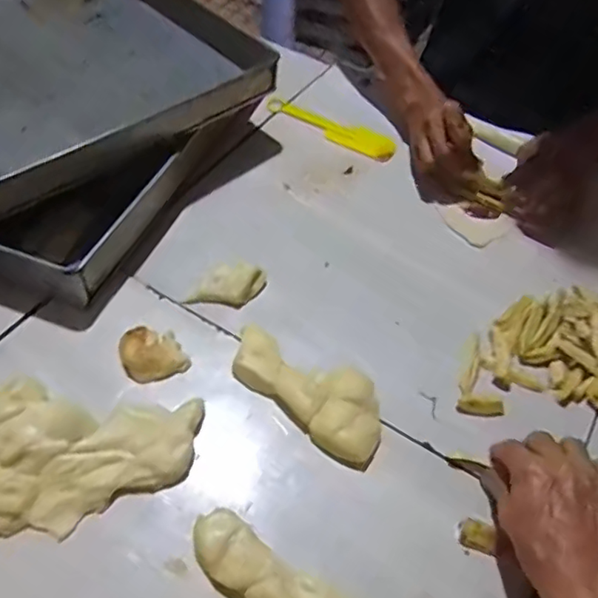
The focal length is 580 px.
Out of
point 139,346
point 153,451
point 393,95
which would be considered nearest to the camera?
point 153,451

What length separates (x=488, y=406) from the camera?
53.5cm

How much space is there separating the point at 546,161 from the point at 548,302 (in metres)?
0.207

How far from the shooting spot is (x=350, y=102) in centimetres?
90.2

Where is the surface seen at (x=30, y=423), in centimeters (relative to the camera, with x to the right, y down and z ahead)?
(-21.8, 10.2, 47.2)

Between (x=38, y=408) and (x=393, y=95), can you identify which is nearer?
(x=38, y=408)

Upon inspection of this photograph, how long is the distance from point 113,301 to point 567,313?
462mm

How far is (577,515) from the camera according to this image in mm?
386

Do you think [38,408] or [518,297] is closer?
[38,408]

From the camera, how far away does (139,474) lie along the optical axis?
1.535 ft

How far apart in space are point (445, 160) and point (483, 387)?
0.285m

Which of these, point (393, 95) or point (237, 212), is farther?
point (393, 95)

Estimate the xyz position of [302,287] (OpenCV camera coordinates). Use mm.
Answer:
(4, -12, 621)

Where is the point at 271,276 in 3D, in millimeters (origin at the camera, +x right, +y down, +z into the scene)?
(-30, -24, 621)

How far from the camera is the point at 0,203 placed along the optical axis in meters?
0.535

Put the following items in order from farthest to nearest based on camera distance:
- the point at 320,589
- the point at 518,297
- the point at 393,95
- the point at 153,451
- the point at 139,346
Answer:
the point at 393,95, the point at 518,297, the point at 139,346, the point at 153,451, the point at 320,589

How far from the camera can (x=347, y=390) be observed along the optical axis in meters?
0.519

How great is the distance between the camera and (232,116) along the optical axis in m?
0.671

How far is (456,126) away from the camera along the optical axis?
2.244 ft

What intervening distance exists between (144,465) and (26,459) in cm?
9.1

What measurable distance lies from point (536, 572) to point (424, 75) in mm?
597

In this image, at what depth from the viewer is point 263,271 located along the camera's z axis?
0.604 metres

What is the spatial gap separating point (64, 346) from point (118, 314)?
5.8 centimetres
